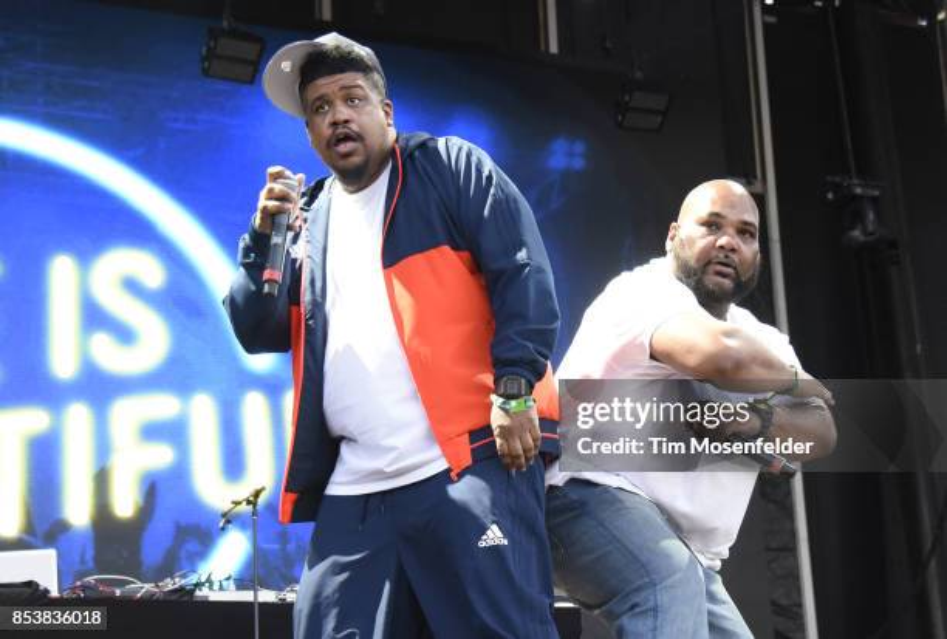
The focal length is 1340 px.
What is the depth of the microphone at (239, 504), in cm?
497.9
